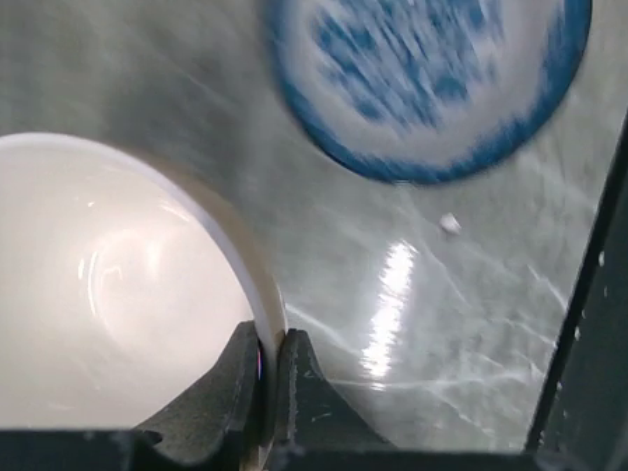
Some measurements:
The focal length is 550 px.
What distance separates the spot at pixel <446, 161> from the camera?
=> around 22.3 cm
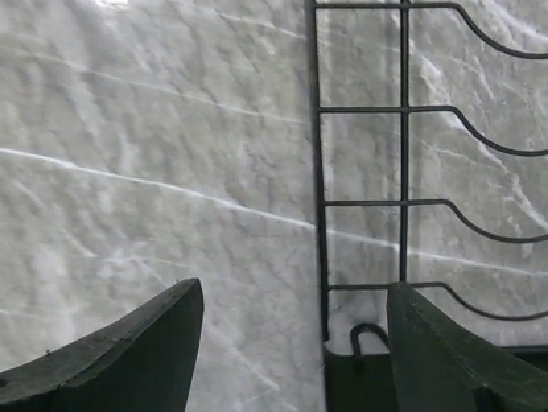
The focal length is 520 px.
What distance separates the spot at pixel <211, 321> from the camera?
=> around 24.2 cm
